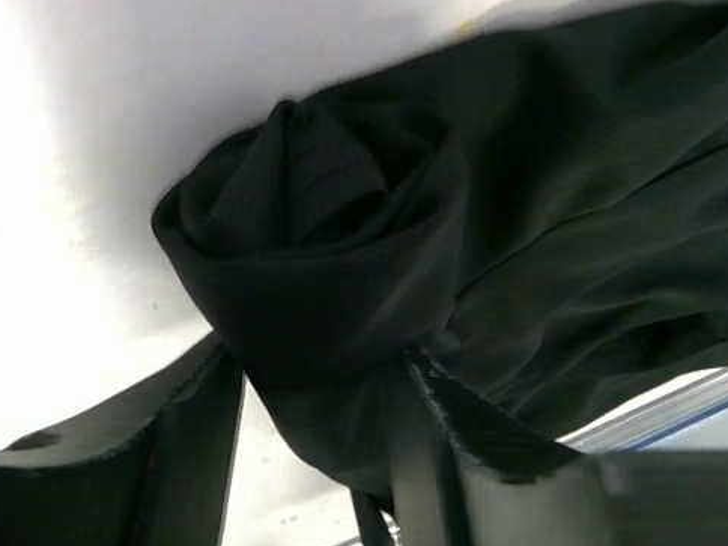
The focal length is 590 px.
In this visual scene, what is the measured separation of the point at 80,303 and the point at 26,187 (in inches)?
1.47

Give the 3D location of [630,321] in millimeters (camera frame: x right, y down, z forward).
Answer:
(102, 18, 229)

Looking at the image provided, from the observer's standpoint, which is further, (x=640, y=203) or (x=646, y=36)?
(x=640, y=203)

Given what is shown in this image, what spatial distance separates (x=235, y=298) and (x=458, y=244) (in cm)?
5.5

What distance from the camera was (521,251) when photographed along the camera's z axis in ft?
0.550

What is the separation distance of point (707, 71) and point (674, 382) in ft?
0.874

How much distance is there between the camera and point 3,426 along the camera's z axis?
16.6 centimetres

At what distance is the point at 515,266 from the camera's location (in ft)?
0.564

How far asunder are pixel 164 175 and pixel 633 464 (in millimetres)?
108

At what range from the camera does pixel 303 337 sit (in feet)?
0.429

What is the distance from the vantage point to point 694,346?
265 millimetres

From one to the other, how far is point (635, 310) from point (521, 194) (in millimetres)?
108

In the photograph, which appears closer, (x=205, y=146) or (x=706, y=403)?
(x=205, y=146)

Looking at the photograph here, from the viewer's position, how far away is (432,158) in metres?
0.125

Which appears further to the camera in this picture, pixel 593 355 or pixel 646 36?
pixel 593 355

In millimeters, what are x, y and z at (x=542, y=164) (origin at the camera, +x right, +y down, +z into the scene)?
(42, -26, 140)

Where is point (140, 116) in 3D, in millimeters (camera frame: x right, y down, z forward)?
(-42, -30, 109)

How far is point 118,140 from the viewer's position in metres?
0.111

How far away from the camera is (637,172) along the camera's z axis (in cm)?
15.2

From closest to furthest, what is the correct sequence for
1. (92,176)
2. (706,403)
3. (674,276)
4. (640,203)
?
(92,176) → (640,203) → (674,276) → (706,403)

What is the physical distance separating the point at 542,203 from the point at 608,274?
0.203 ft

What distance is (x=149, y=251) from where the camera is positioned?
0.135 meters

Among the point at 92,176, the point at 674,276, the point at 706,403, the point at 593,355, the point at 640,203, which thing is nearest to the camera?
the point at 92,176
